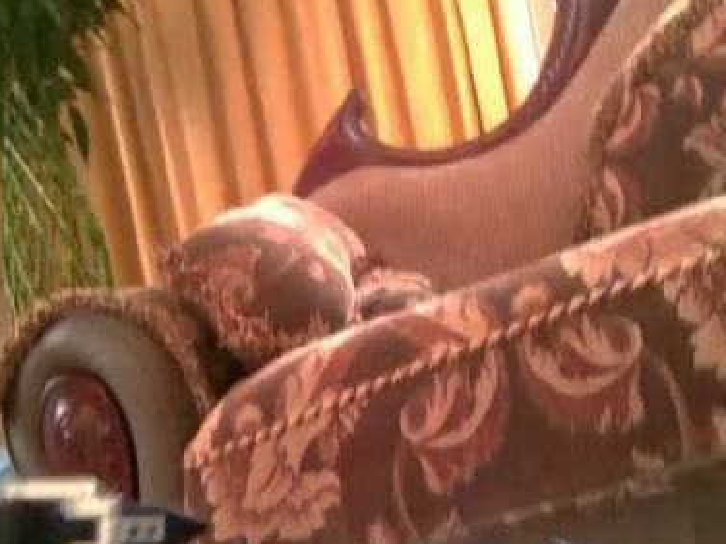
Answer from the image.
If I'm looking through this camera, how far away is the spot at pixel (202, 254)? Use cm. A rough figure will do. 101 cm
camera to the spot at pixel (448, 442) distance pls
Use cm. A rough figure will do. 74 cm
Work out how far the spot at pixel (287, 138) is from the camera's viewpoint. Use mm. 2559 mm
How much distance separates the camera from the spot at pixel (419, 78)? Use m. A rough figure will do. 2.39 m
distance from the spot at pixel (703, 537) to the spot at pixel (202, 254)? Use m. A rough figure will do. 0.77 m
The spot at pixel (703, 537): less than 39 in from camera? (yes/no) Yes
